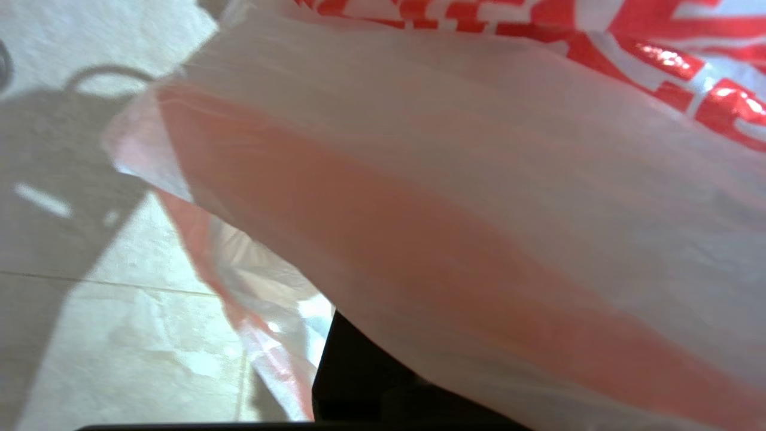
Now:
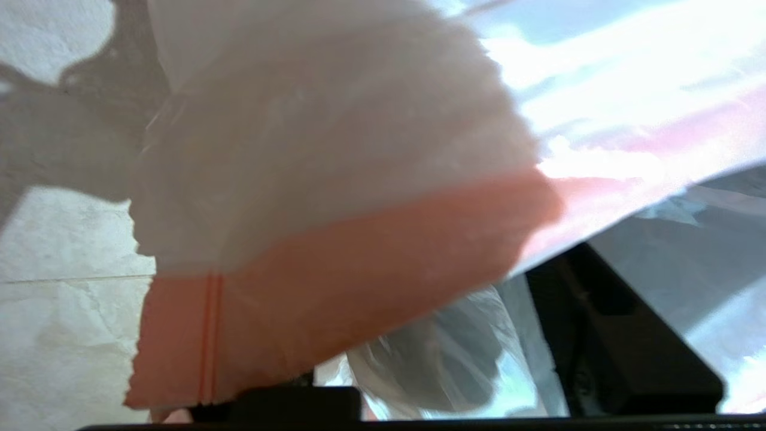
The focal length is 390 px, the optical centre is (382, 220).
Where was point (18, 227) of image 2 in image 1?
[116, 236]
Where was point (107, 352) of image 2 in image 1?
[163, 359]
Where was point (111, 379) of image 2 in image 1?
[161, 385]
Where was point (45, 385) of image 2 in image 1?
[107, 379]
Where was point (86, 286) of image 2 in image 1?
[158, 296]
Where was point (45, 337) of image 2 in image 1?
[115, 335]
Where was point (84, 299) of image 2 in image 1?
[154, 307]
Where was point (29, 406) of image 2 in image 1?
[90, 395]
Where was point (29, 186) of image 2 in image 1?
[131, 202]
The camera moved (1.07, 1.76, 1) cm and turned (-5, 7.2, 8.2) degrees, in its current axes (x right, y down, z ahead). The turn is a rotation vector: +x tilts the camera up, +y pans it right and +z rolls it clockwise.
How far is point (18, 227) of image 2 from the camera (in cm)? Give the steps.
In image 1: (116, 236)
Lens distortion: small
Corrected for the turn = (116, 236) rotated by (5, -7.2, -8.2) degrees = (42, 247)
Shift in x = 42 − 18 = 24 px
Pixels from centre = 42 − 382 = -340 px
Depth = (focal length × move right − pixels from centre × move ahead) ÷ shift = (390 × 1.07 − (-340) × 1) ÷ 24 = (417.3 − (-340)) ÷ 24 = 757.3 ÷ 24 = 31.6 cm
